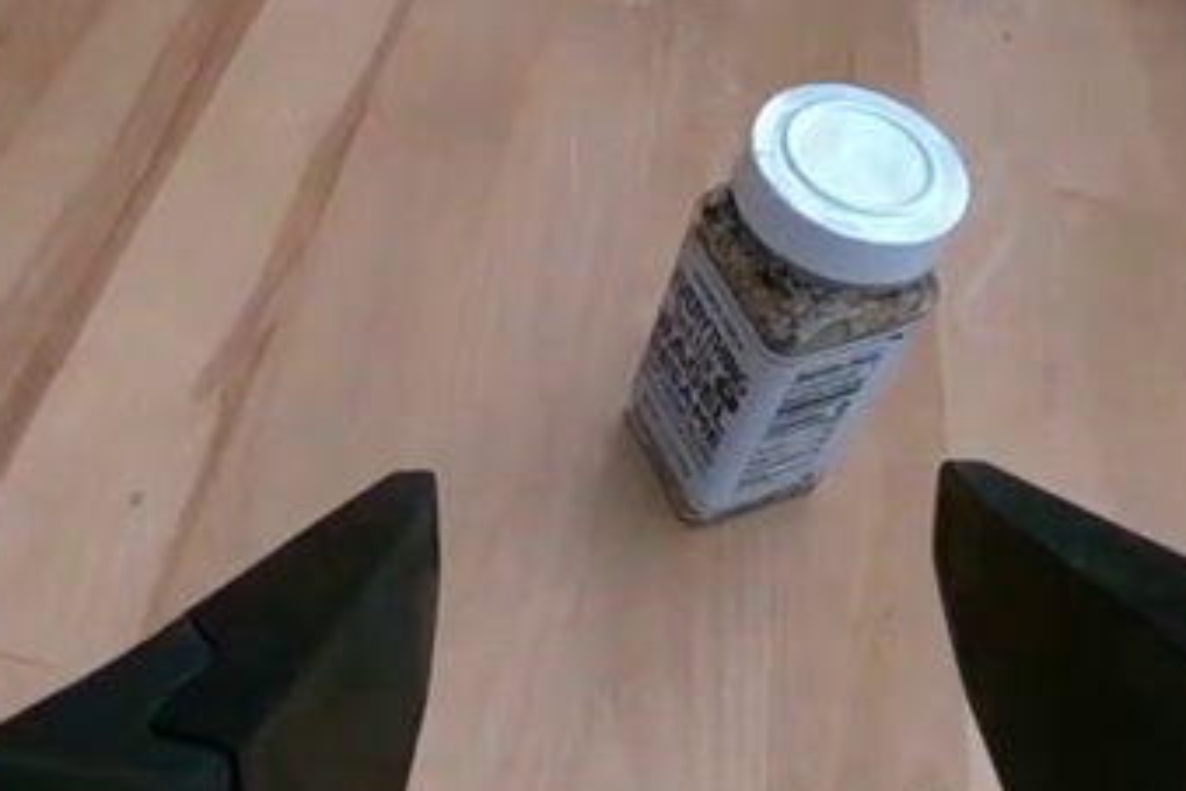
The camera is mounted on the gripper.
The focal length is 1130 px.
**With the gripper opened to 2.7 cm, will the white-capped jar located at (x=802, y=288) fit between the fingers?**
no

